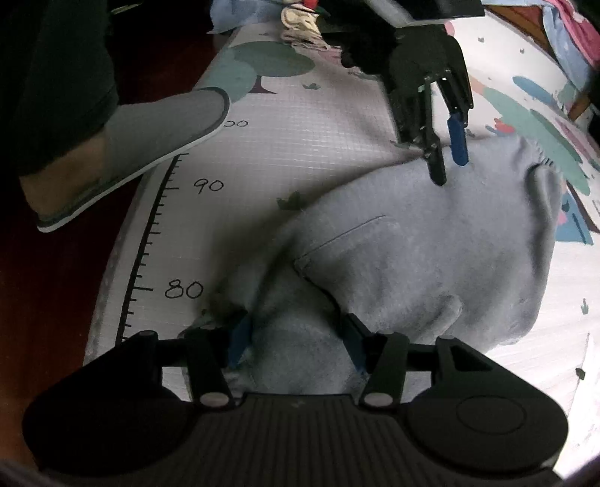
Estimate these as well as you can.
* **sensor-to-printed ruler scale located at 150,262 distance:** 0.194m
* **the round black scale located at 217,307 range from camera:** no round black scale in view
* **estimated depth of the grey slipper located at 150,134:** 0.232m
* **the spot at 406,324 distance from viewpoint:** 0.154m
